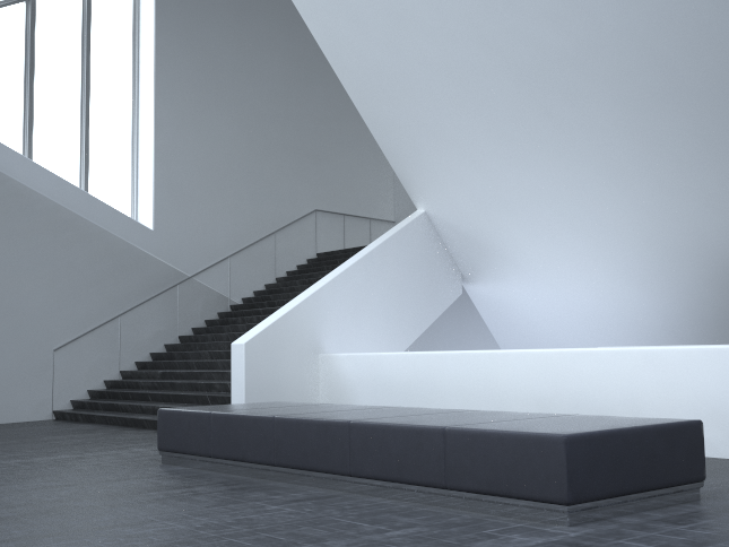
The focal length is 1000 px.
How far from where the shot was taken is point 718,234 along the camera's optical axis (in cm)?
1292

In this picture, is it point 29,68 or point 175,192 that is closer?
point 29,68

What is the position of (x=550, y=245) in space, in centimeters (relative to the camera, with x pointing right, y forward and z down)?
(309, 1646, -46)

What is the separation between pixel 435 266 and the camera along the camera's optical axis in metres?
19.0

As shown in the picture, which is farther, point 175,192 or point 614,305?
point 175,192

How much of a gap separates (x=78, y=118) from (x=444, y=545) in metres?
16.7

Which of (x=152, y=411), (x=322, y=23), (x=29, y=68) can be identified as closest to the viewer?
(x=322, y=23)

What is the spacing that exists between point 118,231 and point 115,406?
4208 millimetres

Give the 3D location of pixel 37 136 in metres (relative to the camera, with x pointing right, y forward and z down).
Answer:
(-6.30, 19.82, -2.67)

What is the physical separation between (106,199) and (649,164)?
12.3 m

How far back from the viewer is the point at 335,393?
14882 mm

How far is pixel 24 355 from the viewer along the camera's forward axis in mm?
18658

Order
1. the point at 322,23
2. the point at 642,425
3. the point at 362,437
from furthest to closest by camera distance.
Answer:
the point at 322,23 → the point at 362,437 → the point at 642,425

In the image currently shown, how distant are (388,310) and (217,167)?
23.7 ft

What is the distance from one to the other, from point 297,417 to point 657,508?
3.23 metres

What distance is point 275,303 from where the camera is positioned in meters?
21.3

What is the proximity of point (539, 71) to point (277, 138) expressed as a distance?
12528mm

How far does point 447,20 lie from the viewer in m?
13.1

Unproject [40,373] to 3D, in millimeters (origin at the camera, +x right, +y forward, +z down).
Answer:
(-5902, 18892, 1814)

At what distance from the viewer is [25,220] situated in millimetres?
18815

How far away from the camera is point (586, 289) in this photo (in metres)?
16.9

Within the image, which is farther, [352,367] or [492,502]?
[352,367]

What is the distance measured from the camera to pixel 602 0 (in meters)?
10.7
